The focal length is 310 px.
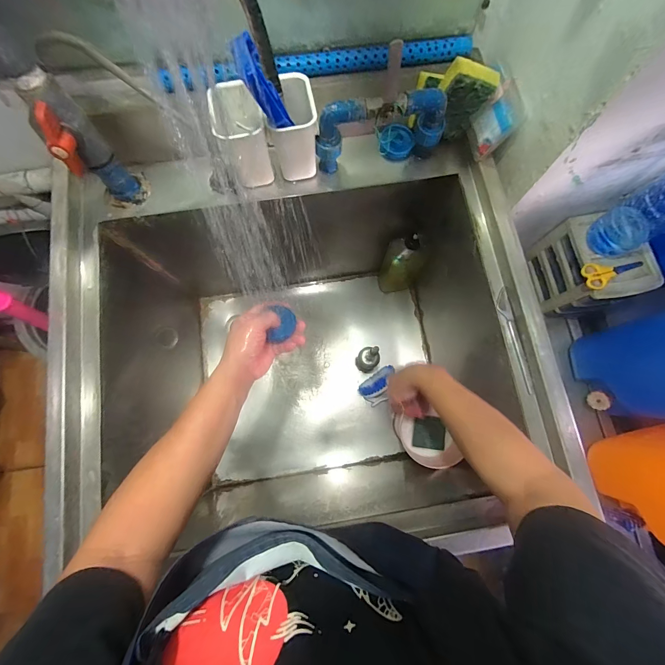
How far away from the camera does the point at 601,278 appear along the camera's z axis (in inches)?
22.54

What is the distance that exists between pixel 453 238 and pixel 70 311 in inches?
26.73

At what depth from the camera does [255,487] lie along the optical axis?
0.814 meters

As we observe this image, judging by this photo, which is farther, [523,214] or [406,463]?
[406,463]

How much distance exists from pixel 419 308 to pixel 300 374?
1.280 feet

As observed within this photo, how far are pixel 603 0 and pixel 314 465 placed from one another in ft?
3.052

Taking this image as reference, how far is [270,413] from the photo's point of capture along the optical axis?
33.88 inches

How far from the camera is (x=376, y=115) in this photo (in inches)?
18.09

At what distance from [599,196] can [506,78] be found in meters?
0.271

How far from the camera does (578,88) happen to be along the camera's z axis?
379 mm

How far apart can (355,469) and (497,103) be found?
2.671ft

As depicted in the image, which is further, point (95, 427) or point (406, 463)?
point (406, 463)

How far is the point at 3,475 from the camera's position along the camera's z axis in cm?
137.6

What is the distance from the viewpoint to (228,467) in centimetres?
81.3

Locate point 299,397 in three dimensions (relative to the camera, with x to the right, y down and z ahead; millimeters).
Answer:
(-90, 184, 872)

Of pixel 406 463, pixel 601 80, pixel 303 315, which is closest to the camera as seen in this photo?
pixel 601 80

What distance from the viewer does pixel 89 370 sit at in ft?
1.622

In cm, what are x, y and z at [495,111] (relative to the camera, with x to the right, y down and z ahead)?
(25.2, -33.8, 48.3)

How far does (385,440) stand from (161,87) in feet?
2.776

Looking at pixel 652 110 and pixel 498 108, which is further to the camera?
pixel 498 108

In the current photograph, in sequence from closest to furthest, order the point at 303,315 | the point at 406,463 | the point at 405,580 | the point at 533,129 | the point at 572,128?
the point at 405,580
the point at 572,128
the point at 533,129
the point at 406,463
the point at 303,315

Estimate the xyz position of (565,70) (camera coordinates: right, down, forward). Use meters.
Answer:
(0.292, -0.327, 0.393)

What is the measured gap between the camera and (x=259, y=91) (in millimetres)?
404
